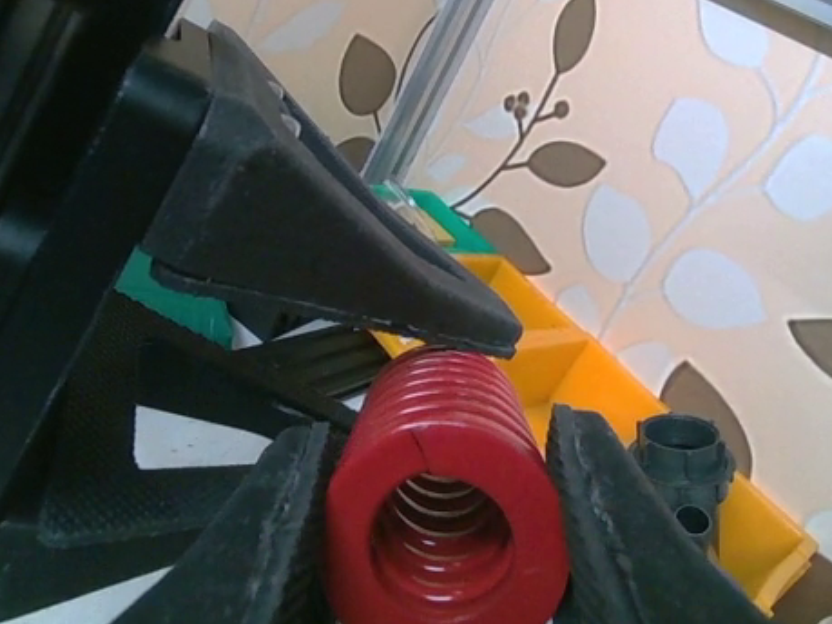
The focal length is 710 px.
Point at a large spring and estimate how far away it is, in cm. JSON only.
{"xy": [446, 539], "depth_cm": 9.0}
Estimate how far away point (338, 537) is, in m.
0.080
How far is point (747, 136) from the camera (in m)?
0.557
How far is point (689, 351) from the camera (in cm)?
58.0
